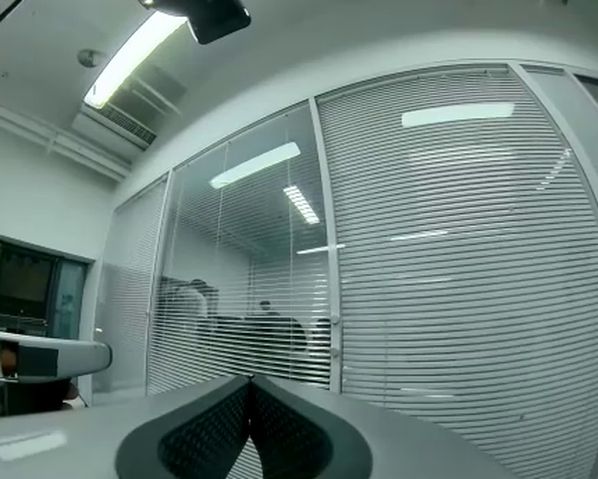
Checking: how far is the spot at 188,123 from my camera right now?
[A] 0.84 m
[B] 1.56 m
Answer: [B] 1.56 m
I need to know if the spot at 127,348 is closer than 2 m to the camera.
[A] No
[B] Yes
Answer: [B] Yes
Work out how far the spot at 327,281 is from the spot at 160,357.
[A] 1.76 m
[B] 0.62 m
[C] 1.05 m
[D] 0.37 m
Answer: [C] 1.05 m
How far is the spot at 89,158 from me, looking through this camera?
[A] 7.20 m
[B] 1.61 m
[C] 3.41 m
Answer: [B] 1.61 m
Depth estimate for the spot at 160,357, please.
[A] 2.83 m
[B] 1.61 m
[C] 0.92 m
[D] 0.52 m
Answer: [C] 0.92 m
